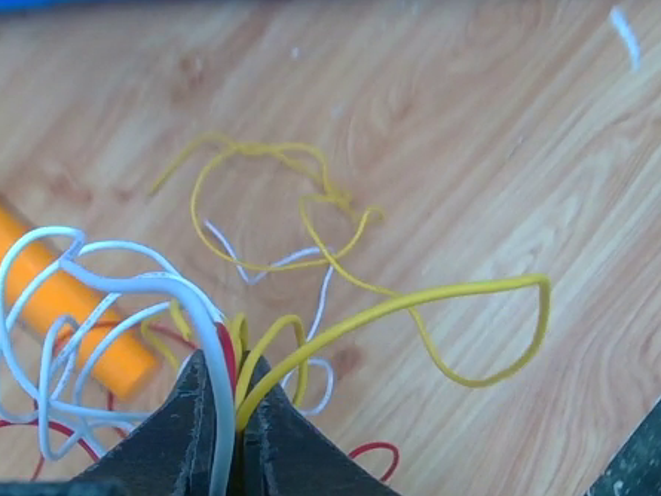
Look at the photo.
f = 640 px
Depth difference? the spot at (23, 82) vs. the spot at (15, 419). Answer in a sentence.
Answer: From the camera, the spot at (23, 82) is more distant than the spot at (15, 419) by 5 centimeters.
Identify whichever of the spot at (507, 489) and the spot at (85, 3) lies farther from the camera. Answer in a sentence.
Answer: Checking the spot at (507, 489) against the spot at (85, 3), the farther from the camera turns out to be the spot at (85, 3).
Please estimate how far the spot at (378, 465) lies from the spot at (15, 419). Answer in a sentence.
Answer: A straight line from the spot at (378, 465) to the spot at (15, 419) would be 18 centimeters long.
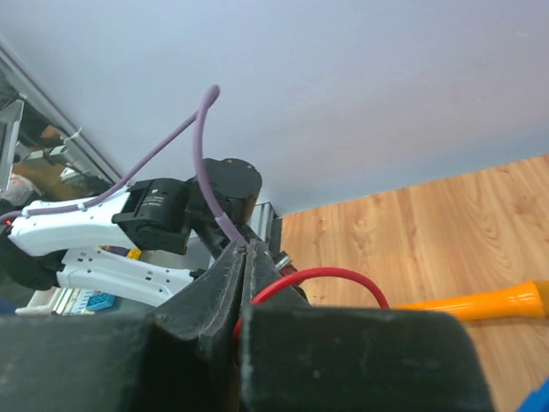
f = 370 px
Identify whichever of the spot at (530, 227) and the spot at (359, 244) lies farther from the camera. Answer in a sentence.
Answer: Checking the spot at (530, 227) against the spot at (359, 244), the farther from the camera turns out to be the spot at (359, 244).
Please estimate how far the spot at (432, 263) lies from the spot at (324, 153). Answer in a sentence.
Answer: A straight line from the spot at (432, 263) to the spot at (324, 153) would be 29 centimeters long.
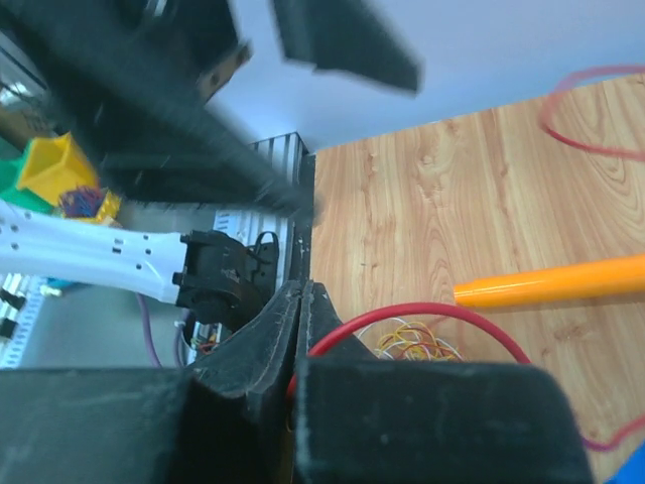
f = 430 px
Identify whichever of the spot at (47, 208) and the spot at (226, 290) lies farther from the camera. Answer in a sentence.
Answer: Checking the spot at (47, 208) against the spot at (226, 290), the farther from the camera turns out to be the spot at (47, 208).
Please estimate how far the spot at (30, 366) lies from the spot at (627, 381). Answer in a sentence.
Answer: A straight line from the spot at (30, 366) to the spot at (627, 381) would be 83 centimeters long.
